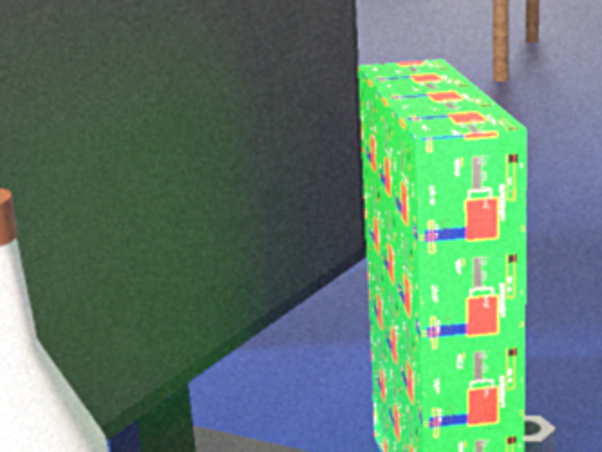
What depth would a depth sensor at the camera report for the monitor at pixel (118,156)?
666mm

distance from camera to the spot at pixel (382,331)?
783mm

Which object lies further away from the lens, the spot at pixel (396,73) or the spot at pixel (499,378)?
The spot at pixel (396,73)

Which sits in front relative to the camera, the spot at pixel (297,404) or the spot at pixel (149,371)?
The spot at pixel (149,371)

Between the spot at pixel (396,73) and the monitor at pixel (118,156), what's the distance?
195mm

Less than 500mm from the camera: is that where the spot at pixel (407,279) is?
No

